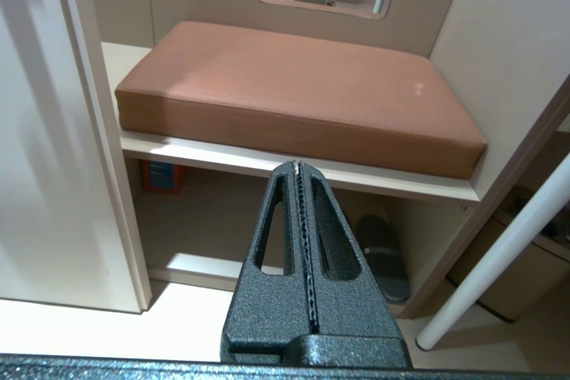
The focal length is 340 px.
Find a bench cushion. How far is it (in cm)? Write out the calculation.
Pixel: (292, 85)
Edges: (131, 71), (473, 121)
Span in the image = √((473 − 131)² + (121 − 71)²) = 346 px
Physical span ≈ 66.5 cm
Depth = focal length × physical span / span in the image = 340 × 66.5 / 346 = 65.3 cm
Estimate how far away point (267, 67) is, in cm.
73.2
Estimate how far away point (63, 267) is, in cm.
71.6
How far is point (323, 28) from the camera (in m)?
0.912
